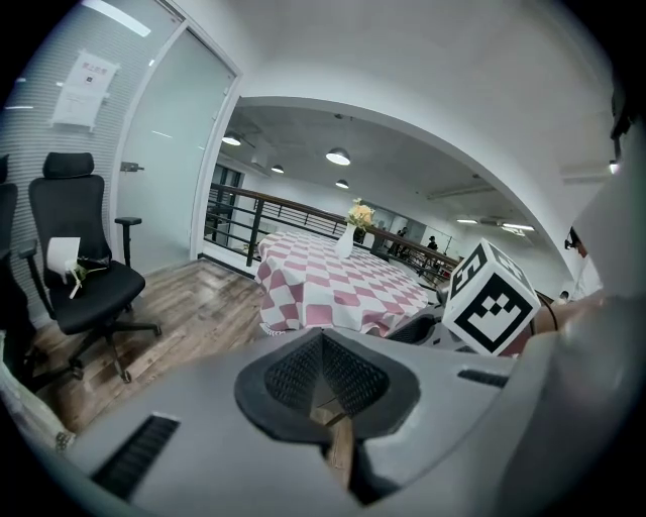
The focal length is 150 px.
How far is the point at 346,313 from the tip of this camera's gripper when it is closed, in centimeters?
35.7

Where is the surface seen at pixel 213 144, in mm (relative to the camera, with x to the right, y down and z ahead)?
(-1191, -1229, 1257)

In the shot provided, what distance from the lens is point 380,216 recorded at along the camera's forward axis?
5.594 meters

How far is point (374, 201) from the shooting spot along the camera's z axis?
5.315 meters

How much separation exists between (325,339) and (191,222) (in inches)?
82.39

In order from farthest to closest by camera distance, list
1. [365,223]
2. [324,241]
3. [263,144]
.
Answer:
[263,144], [324,241], [365,223]

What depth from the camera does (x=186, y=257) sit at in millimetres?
1531

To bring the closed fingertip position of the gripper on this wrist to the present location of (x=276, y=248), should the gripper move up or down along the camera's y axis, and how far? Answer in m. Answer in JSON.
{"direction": "up", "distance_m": 0.082}

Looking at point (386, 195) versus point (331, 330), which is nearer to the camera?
point (331, 330)

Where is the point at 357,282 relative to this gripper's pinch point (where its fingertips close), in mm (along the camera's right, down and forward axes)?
(143, 57, 491)

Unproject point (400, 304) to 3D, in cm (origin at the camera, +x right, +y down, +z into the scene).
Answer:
(29.6, 18.4, 51.4)

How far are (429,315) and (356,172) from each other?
5877 mm

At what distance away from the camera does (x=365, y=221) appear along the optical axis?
786 millimetres

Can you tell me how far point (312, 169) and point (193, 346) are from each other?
594.6cm

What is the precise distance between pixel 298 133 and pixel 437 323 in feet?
16.988

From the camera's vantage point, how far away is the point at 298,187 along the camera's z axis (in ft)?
18.832

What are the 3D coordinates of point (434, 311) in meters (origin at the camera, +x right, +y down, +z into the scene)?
(0.155, 0.077, 0.171)

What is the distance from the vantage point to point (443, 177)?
11.312ft

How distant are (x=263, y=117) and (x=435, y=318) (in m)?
5.186

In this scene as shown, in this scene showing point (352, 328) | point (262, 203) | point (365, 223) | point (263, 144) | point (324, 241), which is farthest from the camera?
point (263, 144)

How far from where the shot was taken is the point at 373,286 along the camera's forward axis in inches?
23.92

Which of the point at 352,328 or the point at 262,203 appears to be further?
the point at 262,203

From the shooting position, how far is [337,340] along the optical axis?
8.9 centimetres

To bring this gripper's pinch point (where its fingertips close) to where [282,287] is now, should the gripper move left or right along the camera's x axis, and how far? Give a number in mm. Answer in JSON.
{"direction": "left", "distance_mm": 147}

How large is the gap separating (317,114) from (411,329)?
4.295m

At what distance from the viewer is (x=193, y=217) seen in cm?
144.0

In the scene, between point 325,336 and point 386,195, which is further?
point 386,195
